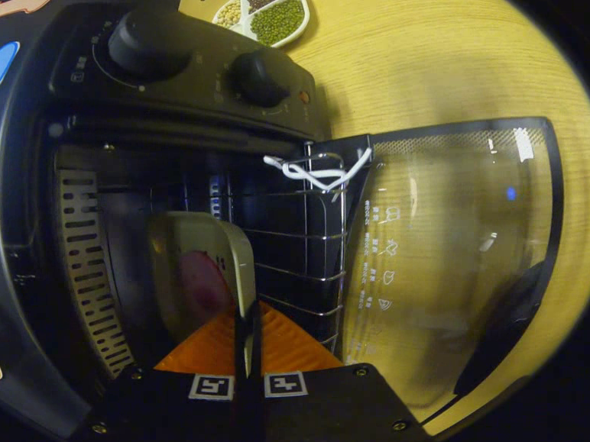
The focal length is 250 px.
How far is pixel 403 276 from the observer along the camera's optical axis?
0.511ft

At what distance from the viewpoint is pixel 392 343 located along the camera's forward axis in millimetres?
162

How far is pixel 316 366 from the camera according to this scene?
82 millimetres

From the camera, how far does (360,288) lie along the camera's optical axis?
17.5cm

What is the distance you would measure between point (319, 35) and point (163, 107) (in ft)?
0.583

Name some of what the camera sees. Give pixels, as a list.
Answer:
- oven (180,179)
- rack (299,240)
- plate (234,250)

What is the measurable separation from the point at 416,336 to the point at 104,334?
0.225 metres

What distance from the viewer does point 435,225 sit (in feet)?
0.455

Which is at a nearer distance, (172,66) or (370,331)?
(172,66)

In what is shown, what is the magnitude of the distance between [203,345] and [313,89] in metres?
0.185

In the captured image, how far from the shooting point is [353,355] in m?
0.183

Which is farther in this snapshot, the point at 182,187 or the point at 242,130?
the point at 182,187

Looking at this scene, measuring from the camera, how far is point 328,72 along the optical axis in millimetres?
163

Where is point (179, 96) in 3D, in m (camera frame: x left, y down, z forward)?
(0.041, -0.053, 0.074)

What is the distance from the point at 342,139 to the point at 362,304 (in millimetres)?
133

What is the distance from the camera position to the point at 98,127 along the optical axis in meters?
0.055

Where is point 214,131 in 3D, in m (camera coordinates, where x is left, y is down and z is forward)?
(0.033, -0.043, 0.093)

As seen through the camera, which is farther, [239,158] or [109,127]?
[239,158]
